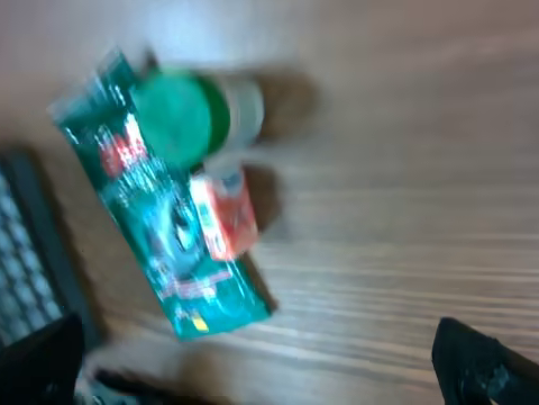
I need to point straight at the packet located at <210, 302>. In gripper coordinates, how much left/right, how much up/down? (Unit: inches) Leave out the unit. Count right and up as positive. (-2.0, -7.1)
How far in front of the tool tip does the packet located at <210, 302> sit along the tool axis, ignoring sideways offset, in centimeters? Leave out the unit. 22.8
